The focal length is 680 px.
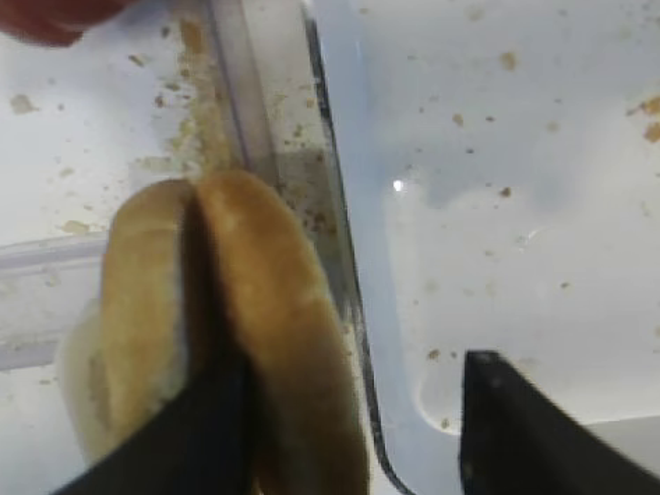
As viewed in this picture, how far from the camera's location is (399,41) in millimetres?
170

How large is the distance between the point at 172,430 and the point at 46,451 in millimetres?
158

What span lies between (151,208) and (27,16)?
1.68 inches

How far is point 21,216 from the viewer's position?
194 mm

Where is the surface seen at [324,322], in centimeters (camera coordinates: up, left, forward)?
(-1.2, 0.1, 11.2)

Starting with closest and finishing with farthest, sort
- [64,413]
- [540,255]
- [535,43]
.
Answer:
[535,43]
[540,255]
[64,413]

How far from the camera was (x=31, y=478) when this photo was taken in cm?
22.9

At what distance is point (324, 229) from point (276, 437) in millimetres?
90

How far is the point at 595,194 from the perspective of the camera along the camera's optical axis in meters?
0.183

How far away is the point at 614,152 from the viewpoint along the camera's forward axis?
178 mm

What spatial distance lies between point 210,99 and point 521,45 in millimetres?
80

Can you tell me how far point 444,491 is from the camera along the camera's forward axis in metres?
0.200

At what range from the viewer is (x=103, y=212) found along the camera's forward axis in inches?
7.60

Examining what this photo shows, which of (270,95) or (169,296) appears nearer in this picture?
(169,296)

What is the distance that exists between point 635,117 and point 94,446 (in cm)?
15.1

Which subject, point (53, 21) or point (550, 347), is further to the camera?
point (550, 347)

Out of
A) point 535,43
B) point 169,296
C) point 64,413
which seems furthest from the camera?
point 64,413

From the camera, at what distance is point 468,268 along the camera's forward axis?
192 millimetres

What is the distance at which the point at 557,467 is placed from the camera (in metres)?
0.078

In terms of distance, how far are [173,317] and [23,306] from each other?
0.360 ft

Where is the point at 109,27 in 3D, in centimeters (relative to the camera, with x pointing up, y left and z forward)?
(5.5, 5.5, 17.4)

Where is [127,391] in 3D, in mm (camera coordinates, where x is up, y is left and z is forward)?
(-24, 33, 115)
